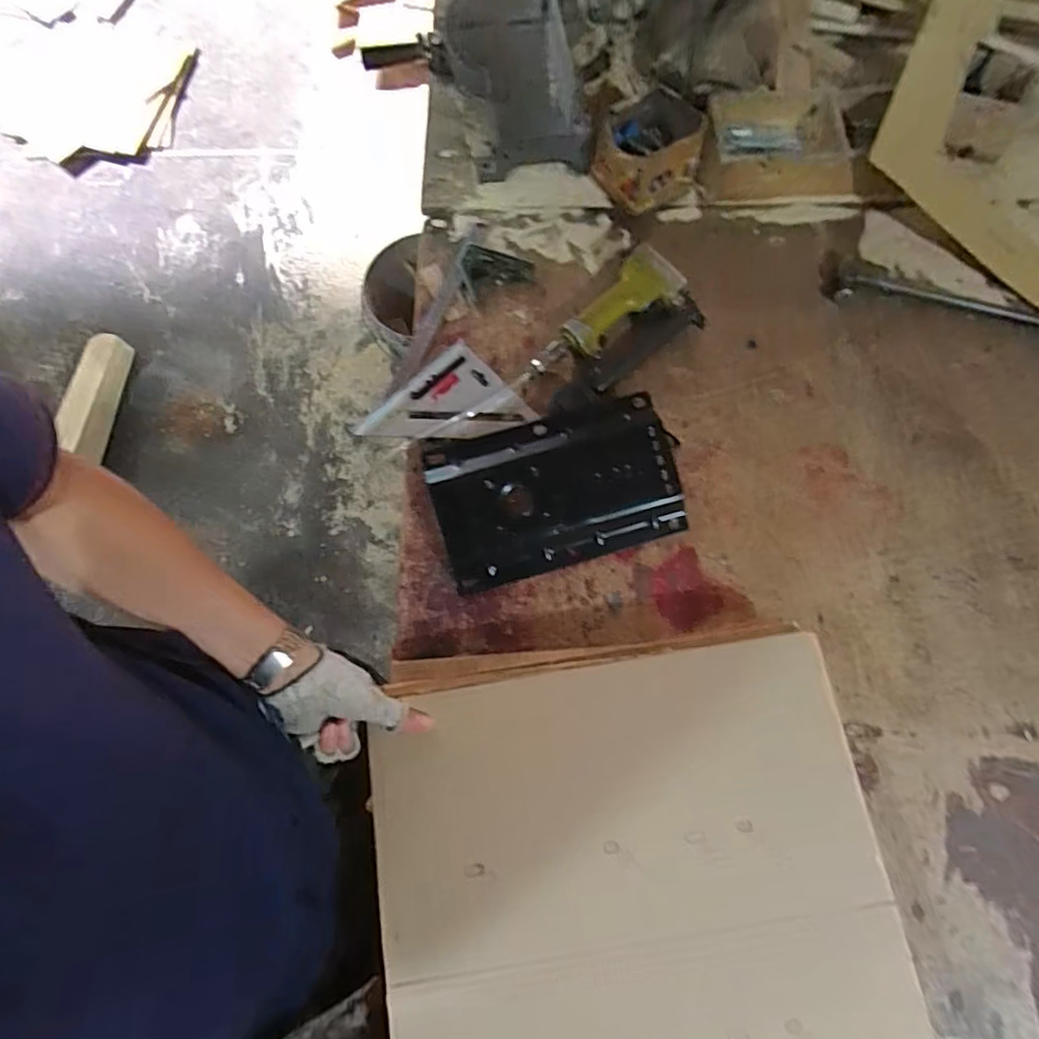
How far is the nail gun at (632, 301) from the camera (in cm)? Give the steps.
Endpoints: (647, 244), (517, 386)
Physical size ≈ 23.8 cm
Size in the image = sqrt((647 - 517)^2 + (386 - 244)^2) = 193 px
Focal length ≈ 570 px
Depth = focal length * physical size / size in the image = 570 * 23.8 / 193 = 70.3 cm
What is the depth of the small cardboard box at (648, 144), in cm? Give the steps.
Endpoints: (649, 92), (648, 212)
Physical size ≈ 16.4 cm
Size in the image = sqrt((649 - 648)^2 + (212 - 92)^2) = 120 px
Depth = focal length * physical size / size in the image = 570 * 16.4 / 120 = 77.9 cm
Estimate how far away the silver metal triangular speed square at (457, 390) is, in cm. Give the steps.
Endpoints: (365, 416), (538, 416)
Physical size ≈ 21.2 cm
Size in the image = 538 - 365 = 173 px
Depth = focal length * physical size / size in the image = 570 * 21.2 / 173 = 69.8 cm
